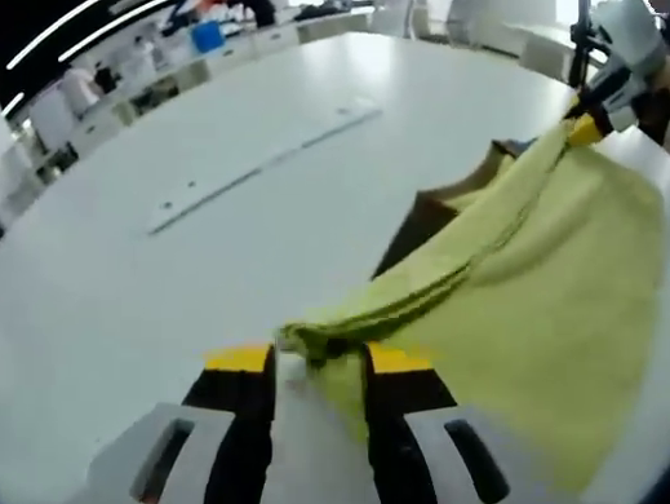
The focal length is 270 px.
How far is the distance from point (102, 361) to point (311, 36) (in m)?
2.910

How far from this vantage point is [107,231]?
23.5 centimetres

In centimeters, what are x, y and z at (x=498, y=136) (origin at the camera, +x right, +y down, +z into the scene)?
(17.5, -11.6, 23.3)

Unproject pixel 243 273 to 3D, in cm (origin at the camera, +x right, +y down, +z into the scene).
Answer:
(-6.0, 1.5, 17.5)

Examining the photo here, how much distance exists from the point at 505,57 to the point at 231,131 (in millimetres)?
4536

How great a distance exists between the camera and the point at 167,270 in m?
0.186

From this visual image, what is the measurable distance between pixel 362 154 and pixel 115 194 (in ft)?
1.100

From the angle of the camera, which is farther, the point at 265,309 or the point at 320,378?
the point at 265,309

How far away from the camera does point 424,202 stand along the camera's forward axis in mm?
183

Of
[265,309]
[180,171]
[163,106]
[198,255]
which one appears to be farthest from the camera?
[163,106]

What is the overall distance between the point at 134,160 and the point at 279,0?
588.8 centimetres

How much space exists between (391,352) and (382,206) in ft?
0.386

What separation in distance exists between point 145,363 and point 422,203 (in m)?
0.219

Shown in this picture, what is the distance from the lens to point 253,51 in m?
1.587

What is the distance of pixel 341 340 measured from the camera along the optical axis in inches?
4.97

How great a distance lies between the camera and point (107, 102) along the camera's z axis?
1.284 meters

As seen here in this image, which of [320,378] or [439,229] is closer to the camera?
[320,378]

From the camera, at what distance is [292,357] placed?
136mm

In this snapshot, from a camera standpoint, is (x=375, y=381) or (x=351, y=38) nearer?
(x=375, y=381)

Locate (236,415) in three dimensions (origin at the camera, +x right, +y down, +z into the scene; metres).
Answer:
(-0.026, 0.046, 0.063)

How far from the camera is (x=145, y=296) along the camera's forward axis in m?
0.172

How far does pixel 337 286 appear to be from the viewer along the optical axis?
0.159 meters

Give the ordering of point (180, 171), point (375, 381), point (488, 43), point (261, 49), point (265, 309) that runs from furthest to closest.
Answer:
1. point (488, 43)
2. point (261, 49)
3. point (180, 171)
4. point (265, 309)
5. point (375, 381)
